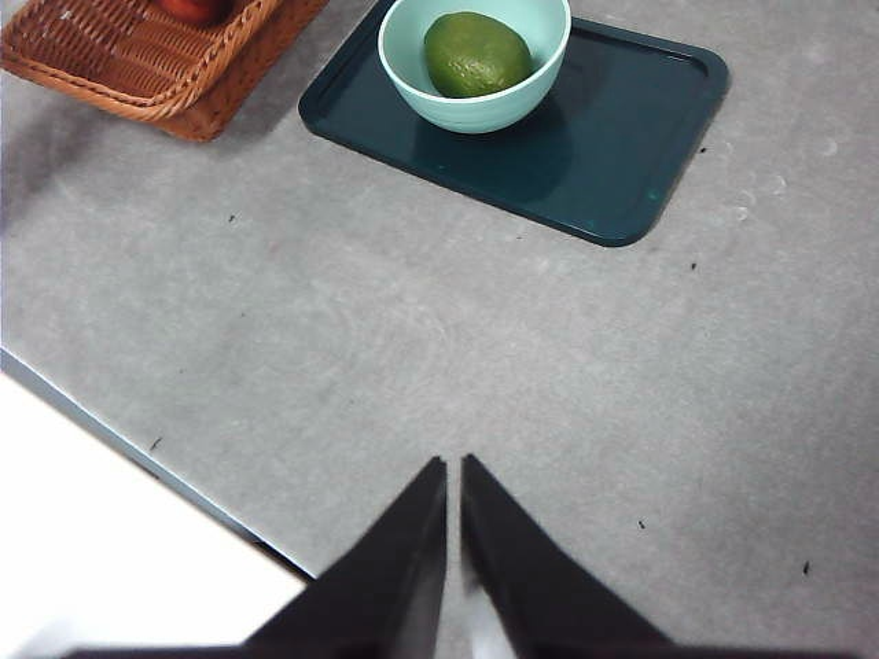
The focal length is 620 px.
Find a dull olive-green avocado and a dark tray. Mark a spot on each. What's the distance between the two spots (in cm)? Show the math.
Dull olive-green avocado: pixel (475, 54), depth ≈ 38.8 cm
Dark tray: pixel (617, 153), depth ≈ 39.9 cm
Difference across the image ≈ 10.9 cm
Depth difference = 39.9 - 38.8 = 1.1 cm
Total distance = √(difference across the image² + depth difference²) = √(10.9² + 1.1²) = 11.0 cm
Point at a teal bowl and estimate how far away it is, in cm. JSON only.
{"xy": [536, 84], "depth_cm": 36.8}
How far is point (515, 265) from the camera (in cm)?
37.8
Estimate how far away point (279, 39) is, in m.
0.470
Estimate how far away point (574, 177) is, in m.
0.396
